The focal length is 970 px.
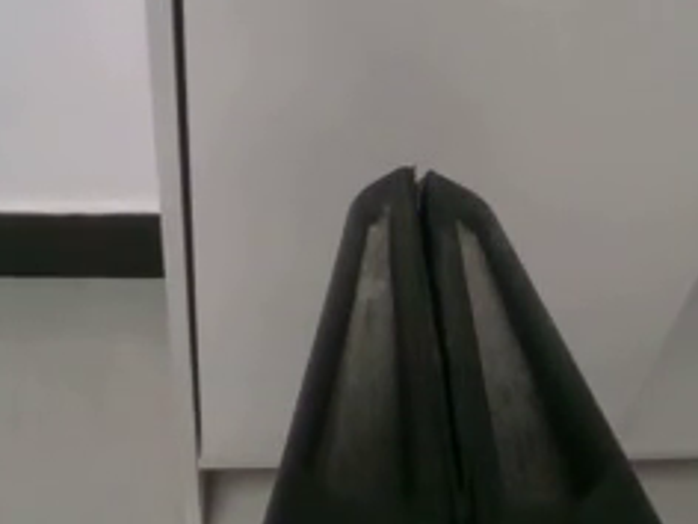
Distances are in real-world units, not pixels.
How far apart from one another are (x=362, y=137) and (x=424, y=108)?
28 millimetres

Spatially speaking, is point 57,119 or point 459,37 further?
point 57,119

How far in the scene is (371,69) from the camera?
0.373m

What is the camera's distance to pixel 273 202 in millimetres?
417

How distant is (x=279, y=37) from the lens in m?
0.356

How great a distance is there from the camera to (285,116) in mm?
383

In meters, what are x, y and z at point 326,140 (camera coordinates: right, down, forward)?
(-0.010, -0.050, 0.395)

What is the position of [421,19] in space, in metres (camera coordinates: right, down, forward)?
(0.027, -0.091, 0.358)

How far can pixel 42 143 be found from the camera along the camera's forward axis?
2.318ft

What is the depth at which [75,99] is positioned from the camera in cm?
68.3

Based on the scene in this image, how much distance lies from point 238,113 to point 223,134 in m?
0.012

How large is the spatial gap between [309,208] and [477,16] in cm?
11.3

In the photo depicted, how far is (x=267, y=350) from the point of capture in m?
0.490

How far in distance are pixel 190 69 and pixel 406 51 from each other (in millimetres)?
83

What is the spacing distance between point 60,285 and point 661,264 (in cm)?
49.6

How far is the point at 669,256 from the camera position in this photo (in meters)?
0.477

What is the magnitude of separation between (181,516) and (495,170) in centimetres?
40.0

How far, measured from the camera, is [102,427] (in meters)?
0.723

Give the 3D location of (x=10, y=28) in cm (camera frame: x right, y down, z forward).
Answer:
(-22.9, -15.8, 64.1)
